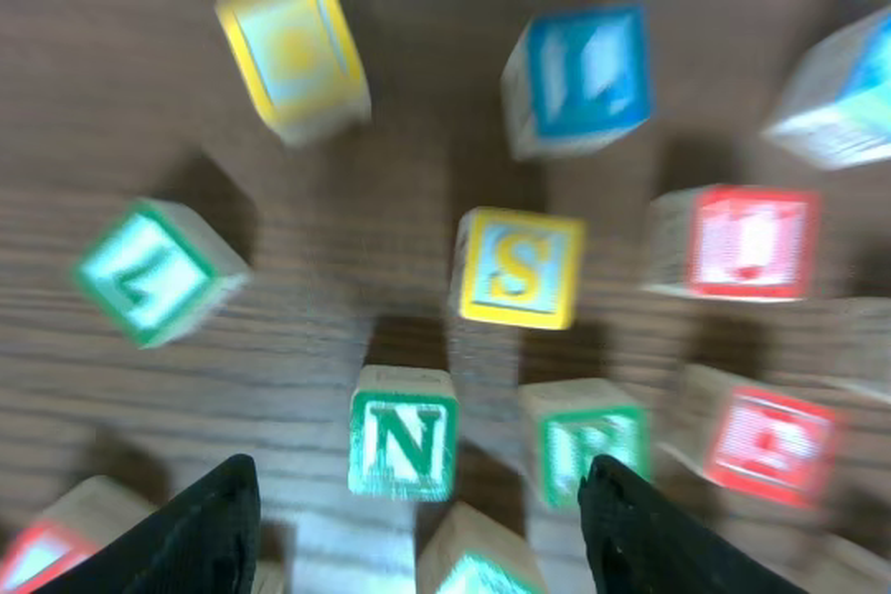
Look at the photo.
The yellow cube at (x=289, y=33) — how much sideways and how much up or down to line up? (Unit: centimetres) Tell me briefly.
The move is 3.2 cm to the left and 7.3 cm up.
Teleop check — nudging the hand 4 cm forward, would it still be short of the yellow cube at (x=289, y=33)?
Yes
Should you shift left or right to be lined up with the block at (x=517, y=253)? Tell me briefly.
I'd say right.
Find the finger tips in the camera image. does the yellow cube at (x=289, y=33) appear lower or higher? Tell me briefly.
In the camera image, the yellow cube at (x=289, y=33) appears higher than the finger tips.
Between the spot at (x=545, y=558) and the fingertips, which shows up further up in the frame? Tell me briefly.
In the frame, the fingertips appear further up.
